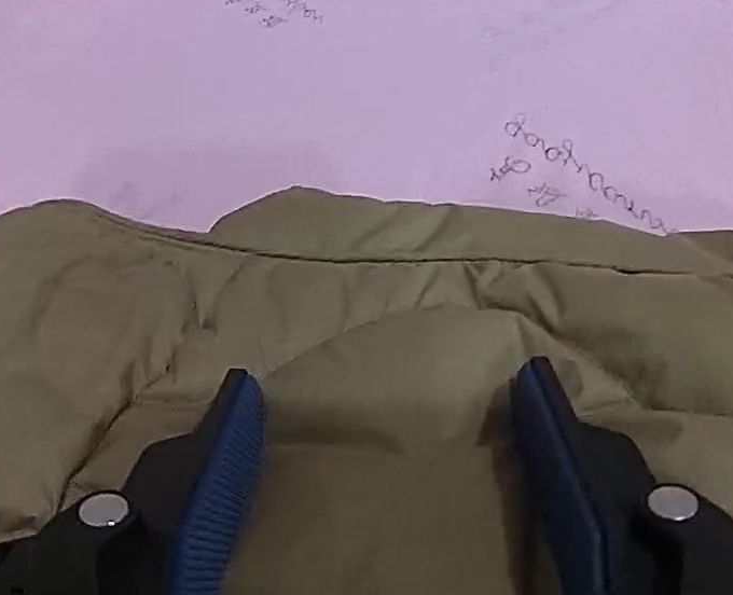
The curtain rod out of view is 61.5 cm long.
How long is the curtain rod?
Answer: 61.5 cm
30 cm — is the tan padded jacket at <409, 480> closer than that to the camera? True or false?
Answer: True
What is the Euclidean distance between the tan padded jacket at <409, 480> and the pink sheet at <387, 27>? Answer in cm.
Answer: Approx. 23.1 cm
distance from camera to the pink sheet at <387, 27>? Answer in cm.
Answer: Approx. 28.4 cm
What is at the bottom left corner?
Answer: It is a black gripper finger with a blue ridged pad and a round silver fastener.
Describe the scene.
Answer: A two-fingered gripper with blue ridged pads is held open over a puffy, olive-brown padded item with seams and creases. Behind it is a flat pinkish-lilac surface with dark, curly line patterns.
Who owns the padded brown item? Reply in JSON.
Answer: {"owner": null, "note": "can't tell from the photo"}
